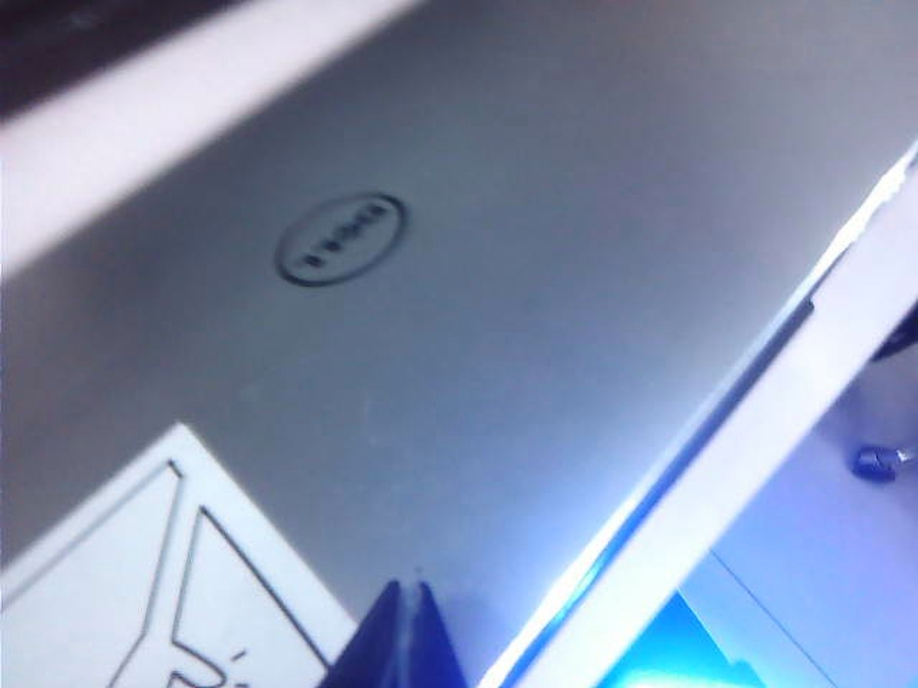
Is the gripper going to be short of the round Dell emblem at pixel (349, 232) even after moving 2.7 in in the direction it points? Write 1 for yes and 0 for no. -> 1
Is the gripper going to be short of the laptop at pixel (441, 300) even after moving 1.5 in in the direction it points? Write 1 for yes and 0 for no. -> 1
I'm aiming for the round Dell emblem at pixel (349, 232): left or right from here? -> My answer: left.
